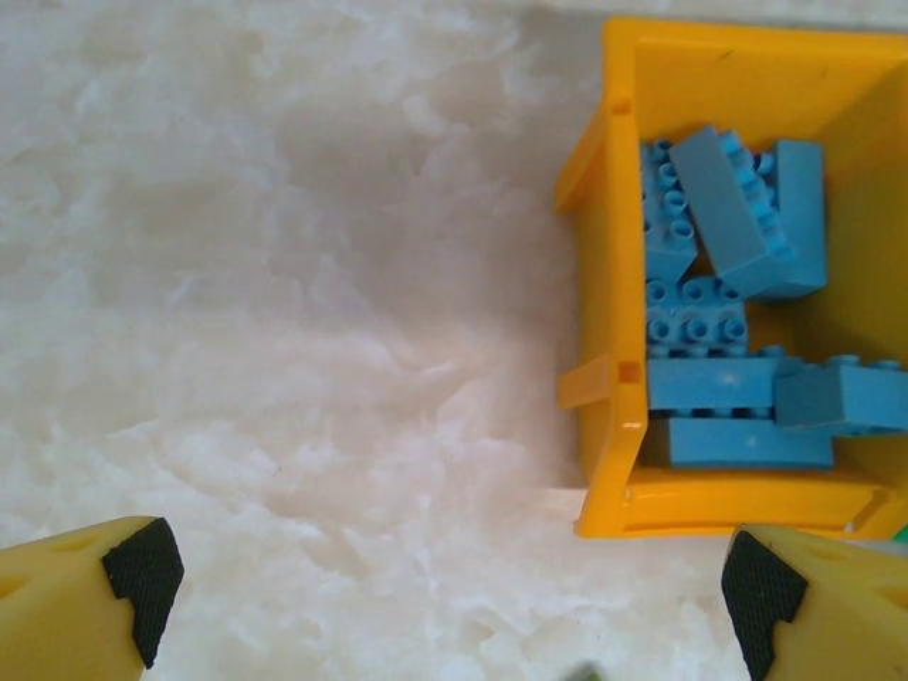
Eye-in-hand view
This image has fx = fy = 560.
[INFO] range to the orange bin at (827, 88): 208 mm
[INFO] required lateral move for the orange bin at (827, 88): Right
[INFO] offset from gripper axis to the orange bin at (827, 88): Right by 143 mm, up by 68 mm
